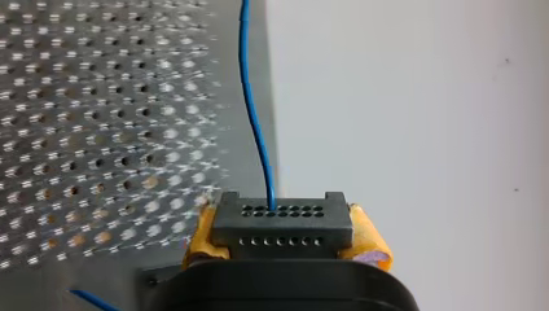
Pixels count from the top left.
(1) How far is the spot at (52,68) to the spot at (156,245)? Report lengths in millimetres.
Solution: 166 millimetres
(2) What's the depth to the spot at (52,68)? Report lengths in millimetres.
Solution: 315 millimetres
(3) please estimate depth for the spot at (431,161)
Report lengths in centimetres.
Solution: 40 centimetres
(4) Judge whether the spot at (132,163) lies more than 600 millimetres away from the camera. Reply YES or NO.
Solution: NO
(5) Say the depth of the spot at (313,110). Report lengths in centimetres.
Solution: 37 centimetres
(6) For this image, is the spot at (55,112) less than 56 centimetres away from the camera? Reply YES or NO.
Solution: YES
